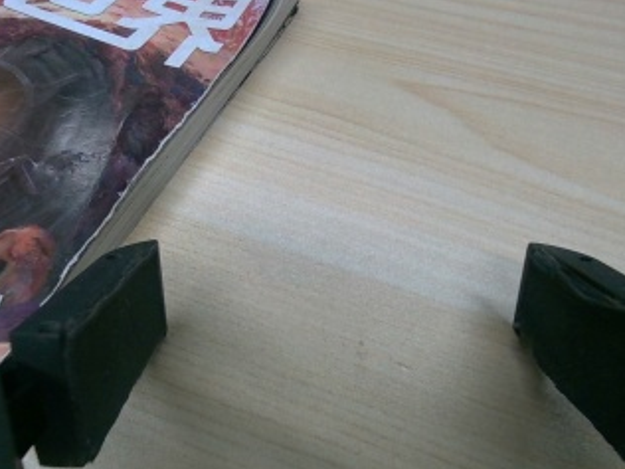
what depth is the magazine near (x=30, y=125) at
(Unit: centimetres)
12.2 cm

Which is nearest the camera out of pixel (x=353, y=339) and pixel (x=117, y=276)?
pixel (x=117, y=276)

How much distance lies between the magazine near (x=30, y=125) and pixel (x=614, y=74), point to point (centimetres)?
18.2 cm

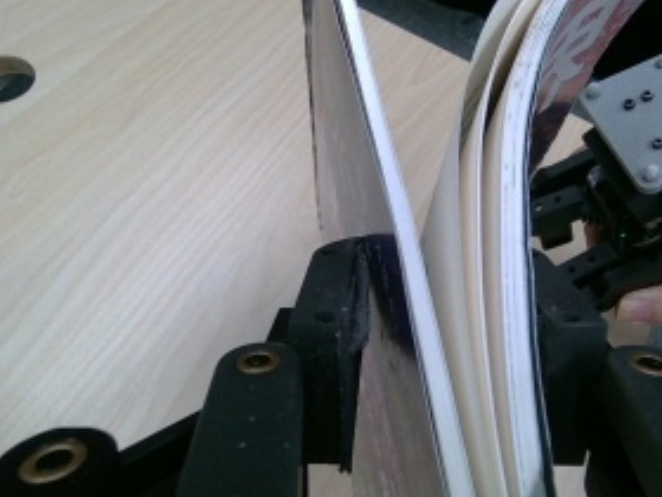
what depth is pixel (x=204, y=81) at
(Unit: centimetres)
43.2 cm

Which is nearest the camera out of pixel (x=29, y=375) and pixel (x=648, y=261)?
pixel (x=648, y=261)

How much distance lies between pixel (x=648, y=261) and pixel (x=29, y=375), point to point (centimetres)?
33.9 cm

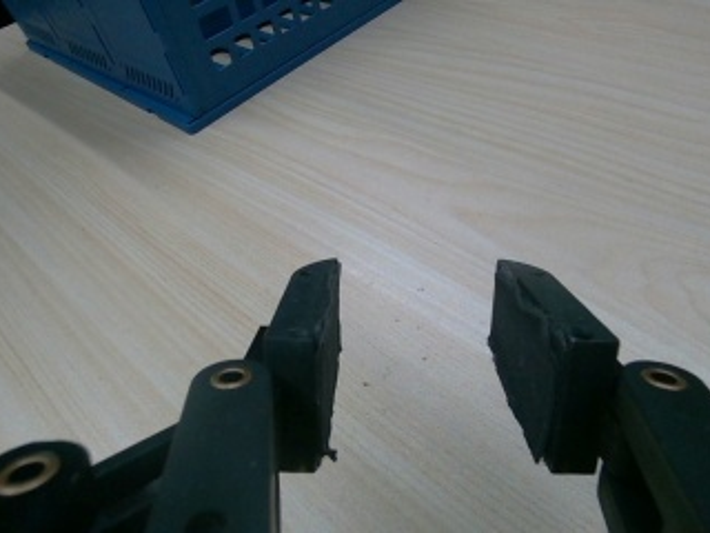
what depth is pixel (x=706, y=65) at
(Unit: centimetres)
25.3 cm

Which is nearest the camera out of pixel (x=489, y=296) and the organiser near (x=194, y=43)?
pixel (x=489, y=296)

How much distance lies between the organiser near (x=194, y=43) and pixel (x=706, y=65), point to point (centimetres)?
27.9 cm

